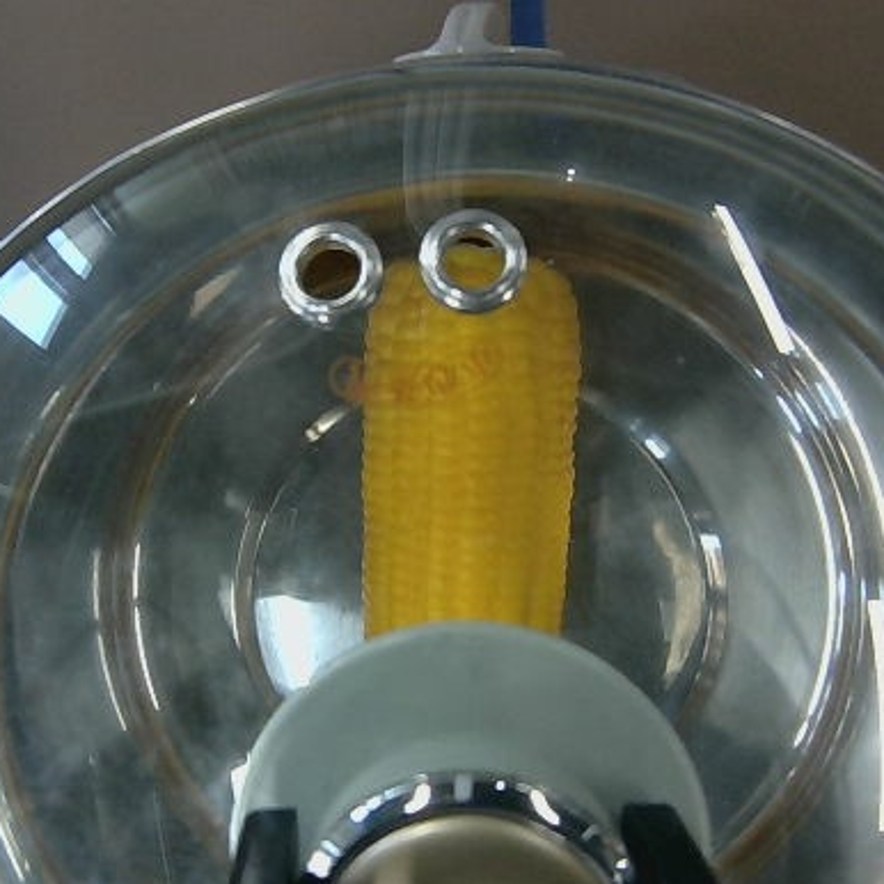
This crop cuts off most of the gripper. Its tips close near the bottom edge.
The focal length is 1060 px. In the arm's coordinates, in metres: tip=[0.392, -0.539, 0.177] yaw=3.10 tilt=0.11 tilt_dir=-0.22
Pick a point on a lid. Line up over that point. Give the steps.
Lid: at (85, 559)
Where the gripper would land: (459, 864)
Error right in the image ≈ -0.088 m
Error up in the image ≈ 0.033 m
Image right, in the arm's axes = (cos(yaw), sin(yaw)) = (cos(3.10), sin(3.10)) = (-0.999, 0.042)
Image up, in the arm's axes = (-sin(yaw), cos(yaw)) = (-0.042, -0.999)
Move = error right × image right + error up × image up = -0.088 × (-0.999, 0.042) + 0.033 × (-0.042, -0.999) = (0.087, -0.037) m
Target = tip + move = (0.392, -0.539) + (0.087, -0.037) = (0.479, -0.576) m
Distance to move = √(0.087² + (-0.037)²) = 0.095 m
Lined up before the move (within 0.02 m)? 0.095 ≥ 0.02, so no
